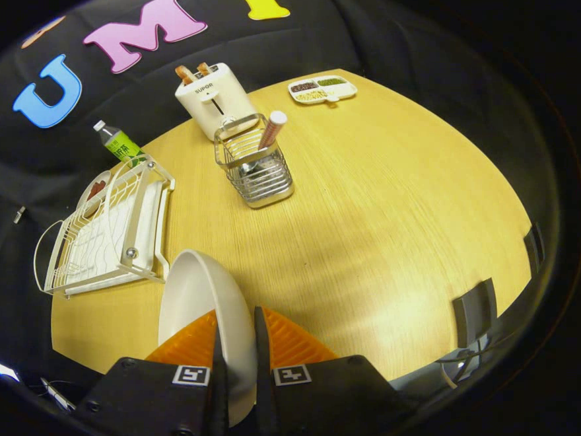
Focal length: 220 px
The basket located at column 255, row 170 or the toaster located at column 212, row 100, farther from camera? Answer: toaster
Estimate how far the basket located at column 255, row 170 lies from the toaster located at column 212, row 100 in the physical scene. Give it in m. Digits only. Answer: 0.219
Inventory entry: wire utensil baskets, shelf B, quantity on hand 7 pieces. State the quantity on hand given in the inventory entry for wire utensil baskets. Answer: The inventory entry lists 7 pieces on hand.
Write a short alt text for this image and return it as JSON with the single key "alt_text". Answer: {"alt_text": "A gripper with orange fingers holding a white bowl over a wooden table with kitchen items"}
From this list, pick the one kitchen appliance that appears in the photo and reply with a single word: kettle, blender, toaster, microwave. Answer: Toaster
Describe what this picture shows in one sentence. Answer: A gripper with orange fingers holds a white bowl at a light wooden table set with a white toaster, a wire basket, a dish rack and a divided tray, with colourful letters on a black backdrop behind.
